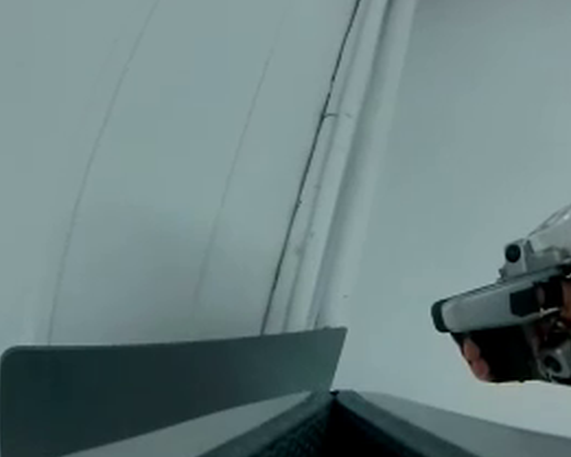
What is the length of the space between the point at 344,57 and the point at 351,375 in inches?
40.70

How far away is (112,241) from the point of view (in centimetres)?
50.3

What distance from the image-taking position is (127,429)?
0.42 meters

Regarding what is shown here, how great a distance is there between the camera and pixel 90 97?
433 mm

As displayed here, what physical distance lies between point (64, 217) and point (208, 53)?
0.37 m

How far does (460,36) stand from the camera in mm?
1104

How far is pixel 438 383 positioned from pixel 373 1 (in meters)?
1.25

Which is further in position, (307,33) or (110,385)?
(307,33)

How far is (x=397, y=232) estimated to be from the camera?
3.592ft

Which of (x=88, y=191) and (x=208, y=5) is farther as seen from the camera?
(x=208, y=5)

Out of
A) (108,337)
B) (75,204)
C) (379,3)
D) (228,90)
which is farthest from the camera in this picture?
(379,3)

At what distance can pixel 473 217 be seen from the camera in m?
0.97

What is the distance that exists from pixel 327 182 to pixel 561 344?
66.7 centimetres

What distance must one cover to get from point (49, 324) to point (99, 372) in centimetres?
12.7

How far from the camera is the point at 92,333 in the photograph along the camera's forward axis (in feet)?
1.61

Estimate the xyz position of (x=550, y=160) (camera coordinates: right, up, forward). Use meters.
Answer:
(0.857, 0.232, 0.867)

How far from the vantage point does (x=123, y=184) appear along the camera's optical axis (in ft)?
1.65

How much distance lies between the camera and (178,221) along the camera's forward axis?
1.960 feet

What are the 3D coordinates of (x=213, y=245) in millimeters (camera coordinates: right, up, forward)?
(-148, -35, 674)

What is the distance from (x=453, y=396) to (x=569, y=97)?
1.11 meters

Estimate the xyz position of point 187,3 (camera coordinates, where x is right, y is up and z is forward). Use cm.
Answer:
(-18.0, 38.9, 51.0)

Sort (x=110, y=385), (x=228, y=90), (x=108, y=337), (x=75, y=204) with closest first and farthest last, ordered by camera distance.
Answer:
(x=110, y=385) → (x=75, y=204) → (x=108, y=337) → (x=228, y=90)

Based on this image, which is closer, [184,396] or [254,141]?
[184,396]
